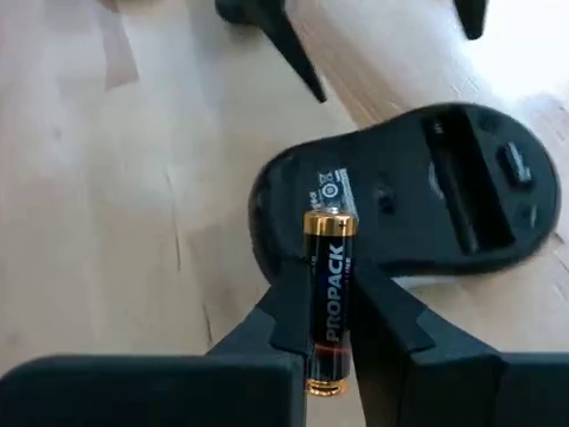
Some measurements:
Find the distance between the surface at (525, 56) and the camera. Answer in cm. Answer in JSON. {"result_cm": 19.2}
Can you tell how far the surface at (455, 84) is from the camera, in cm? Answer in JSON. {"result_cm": 18.9}
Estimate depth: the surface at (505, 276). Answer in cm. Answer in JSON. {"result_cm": 13.8}
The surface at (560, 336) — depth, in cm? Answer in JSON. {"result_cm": 12.6}
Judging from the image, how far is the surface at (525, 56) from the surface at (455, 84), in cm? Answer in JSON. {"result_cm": 4.3}
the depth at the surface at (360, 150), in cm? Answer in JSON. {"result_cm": 13.2}
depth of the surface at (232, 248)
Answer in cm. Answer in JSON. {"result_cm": 15.9}
